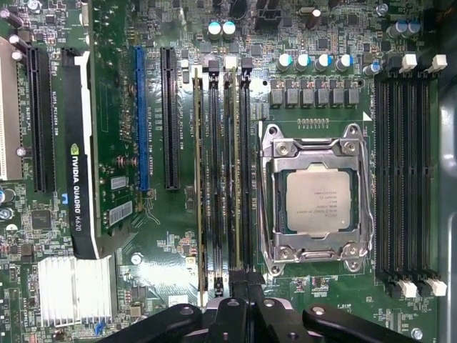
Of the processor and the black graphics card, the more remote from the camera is the processor.
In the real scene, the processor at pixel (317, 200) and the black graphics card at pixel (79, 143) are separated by 0.143 m, point to point.
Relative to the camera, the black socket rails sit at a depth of 0.188 m.
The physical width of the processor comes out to 0.044 m.
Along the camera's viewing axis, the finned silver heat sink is 0.177 m out.
